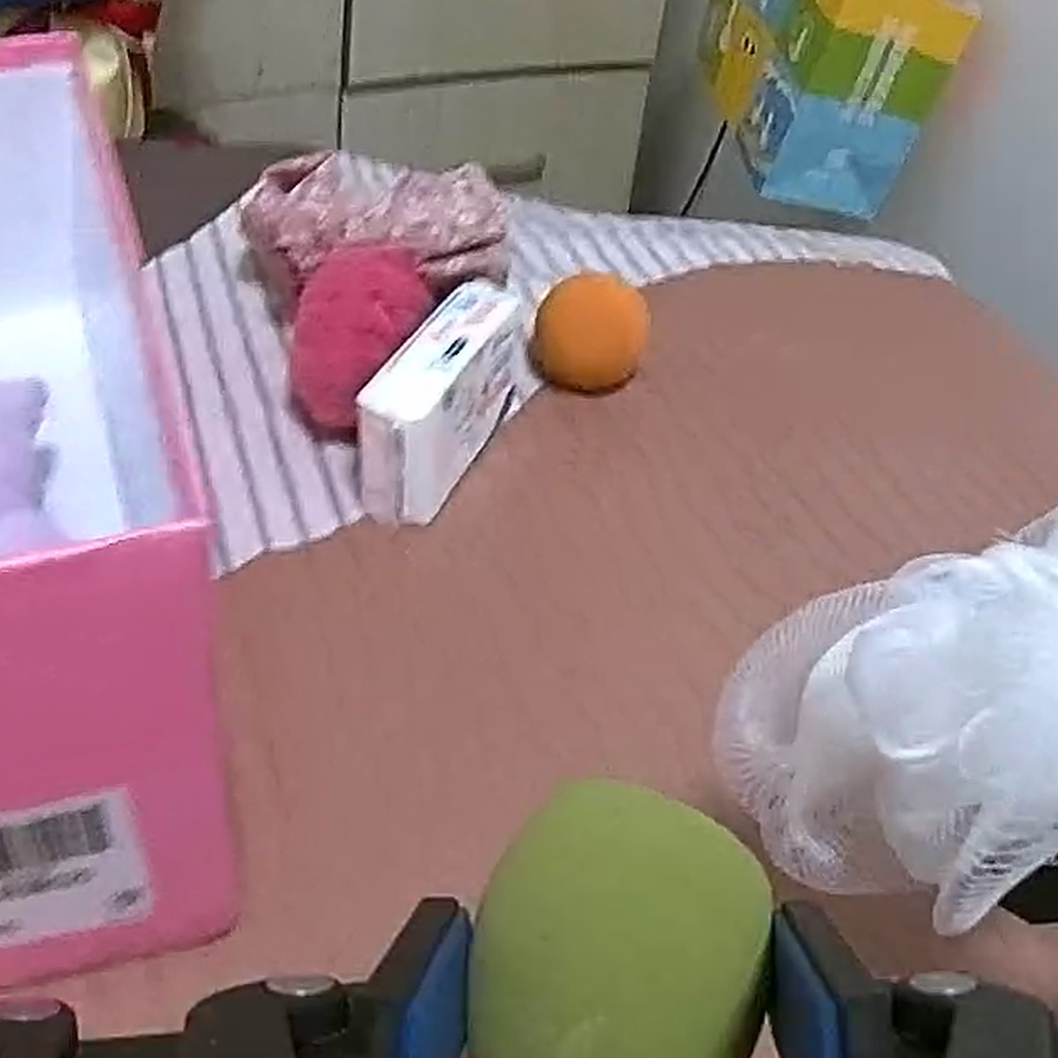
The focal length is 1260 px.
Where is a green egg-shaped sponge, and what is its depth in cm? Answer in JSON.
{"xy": [616, 1008], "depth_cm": 13.8}
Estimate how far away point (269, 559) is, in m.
0.34
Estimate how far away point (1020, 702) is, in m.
0.17
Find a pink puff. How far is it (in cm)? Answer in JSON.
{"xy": [349, 345], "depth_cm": 37.0}
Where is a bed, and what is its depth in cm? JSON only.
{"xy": [762, 507], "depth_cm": 40.1}
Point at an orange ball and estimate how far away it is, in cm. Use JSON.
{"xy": [591, 330], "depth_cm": 41.9}
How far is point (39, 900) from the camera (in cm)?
21.6
